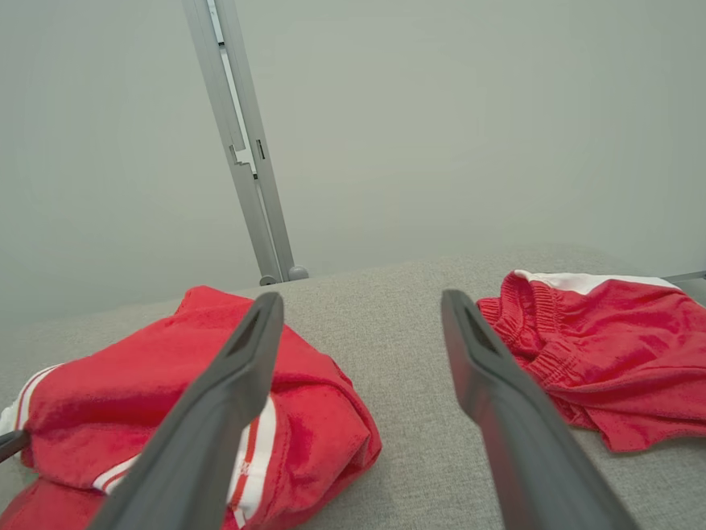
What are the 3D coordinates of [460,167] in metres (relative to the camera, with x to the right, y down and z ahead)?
(0.203, -0.186, 0.761)

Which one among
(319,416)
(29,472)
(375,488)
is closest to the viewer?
(319,416)

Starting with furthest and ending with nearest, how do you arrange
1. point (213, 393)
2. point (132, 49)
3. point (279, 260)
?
point (279, 260), point (132, 49), point (213, 393)

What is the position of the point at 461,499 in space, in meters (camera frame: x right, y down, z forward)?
(0.059, 0.128, 0.211)

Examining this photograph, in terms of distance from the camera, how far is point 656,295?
0.318 m

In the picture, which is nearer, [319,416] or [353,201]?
[319,416]

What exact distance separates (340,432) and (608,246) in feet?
2.849

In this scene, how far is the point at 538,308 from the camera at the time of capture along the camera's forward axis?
0.982ft

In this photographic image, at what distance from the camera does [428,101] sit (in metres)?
0.709

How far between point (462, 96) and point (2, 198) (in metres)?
0.867

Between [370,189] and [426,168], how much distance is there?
0.112 metres

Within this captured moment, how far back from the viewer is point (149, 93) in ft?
2.176

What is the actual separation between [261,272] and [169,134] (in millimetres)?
308

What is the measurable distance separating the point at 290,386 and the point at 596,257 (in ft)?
1.338

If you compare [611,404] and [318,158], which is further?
[318,158]

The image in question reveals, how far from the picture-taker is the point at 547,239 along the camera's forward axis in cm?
83.5

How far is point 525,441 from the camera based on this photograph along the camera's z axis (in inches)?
2.57

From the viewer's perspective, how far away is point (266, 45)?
0.656 metres

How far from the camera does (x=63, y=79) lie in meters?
0.641

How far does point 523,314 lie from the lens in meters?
0.303

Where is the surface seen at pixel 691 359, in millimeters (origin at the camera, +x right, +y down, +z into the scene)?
(196, 55, 225)

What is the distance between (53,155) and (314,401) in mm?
754

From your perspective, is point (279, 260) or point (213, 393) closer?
point (213, 393)
